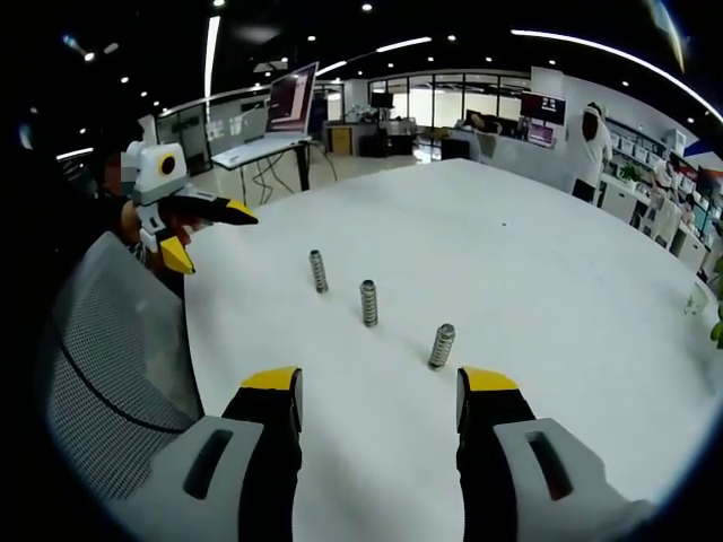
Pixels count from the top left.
Assess if point (347, 86) is at a larger distance from the camera than point (531, 274). Reply YES or NO.

YES.

Is point (210, 270) further back in the scene than point (354, 103)? Reply YES or NO.

NO.

does the camera sit more than 20 centimetres from point (424, 244)
Reply YES or NO.

YES.

What distance separates point (427, 250) from the camera? Use centimetres.

38.5

How far does the camera sit from point (428, 318)? Use centimetres.

26.6

how far point (347, 86) from point (427, 250)
Use centimetres.

654.1

